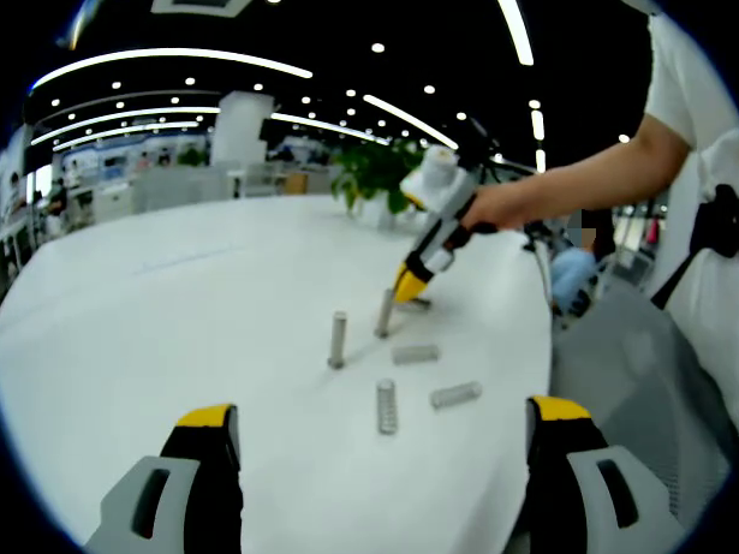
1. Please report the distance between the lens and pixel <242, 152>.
around 170.6 in
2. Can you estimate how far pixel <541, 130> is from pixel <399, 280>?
around 203.6 in
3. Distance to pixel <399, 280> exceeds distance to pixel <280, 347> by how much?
around 3.9 in
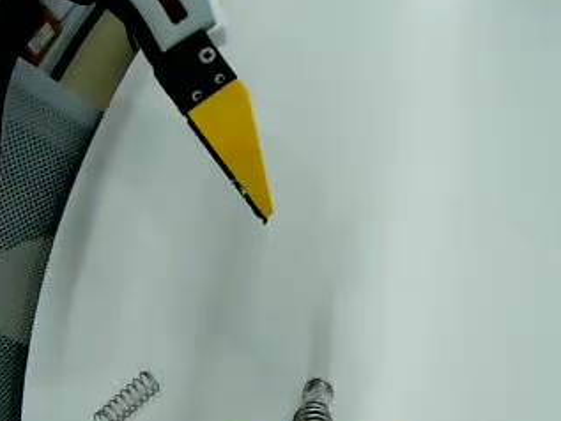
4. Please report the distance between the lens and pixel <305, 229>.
around 8.7 in
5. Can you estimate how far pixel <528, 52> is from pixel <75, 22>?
around 65.3 in
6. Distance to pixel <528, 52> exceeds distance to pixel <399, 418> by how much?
around 2.8 in
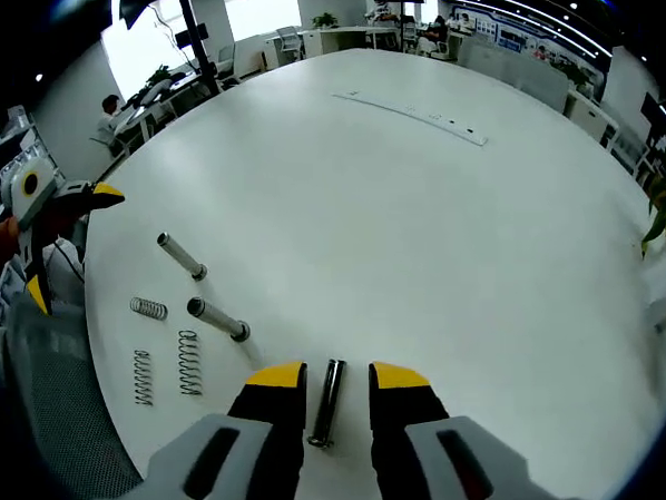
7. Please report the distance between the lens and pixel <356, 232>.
around 7.8 in
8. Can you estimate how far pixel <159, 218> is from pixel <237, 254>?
around 6.4 in
